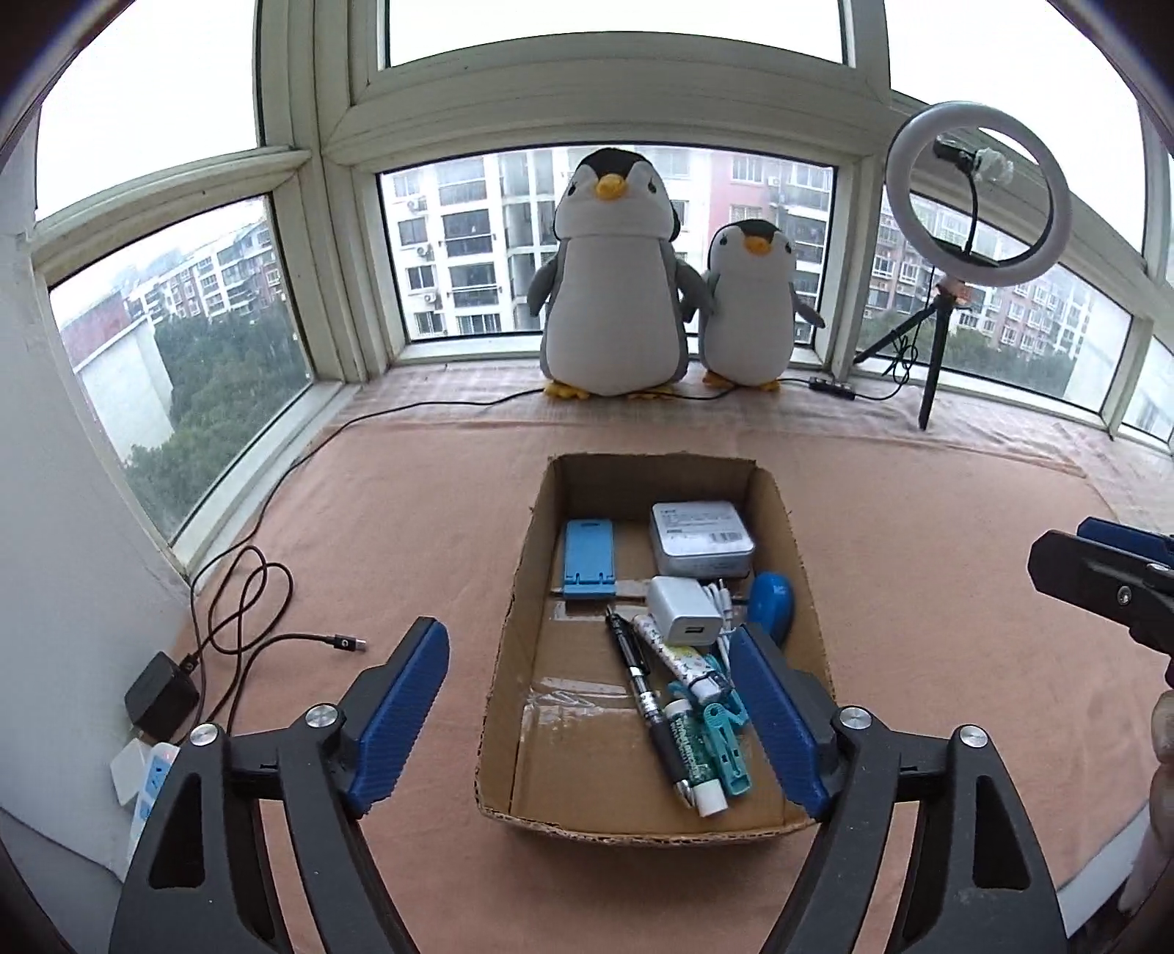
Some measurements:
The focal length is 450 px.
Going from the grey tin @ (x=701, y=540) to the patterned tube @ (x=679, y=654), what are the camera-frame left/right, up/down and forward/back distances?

1.0 inches left, 2.5 inches down, 2.1 inches back

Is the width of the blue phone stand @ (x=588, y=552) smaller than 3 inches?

yes

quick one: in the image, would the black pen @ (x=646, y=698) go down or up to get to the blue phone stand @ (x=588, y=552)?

up

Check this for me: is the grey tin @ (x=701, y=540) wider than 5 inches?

no

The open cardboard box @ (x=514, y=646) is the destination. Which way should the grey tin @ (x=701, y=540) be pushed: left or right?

left

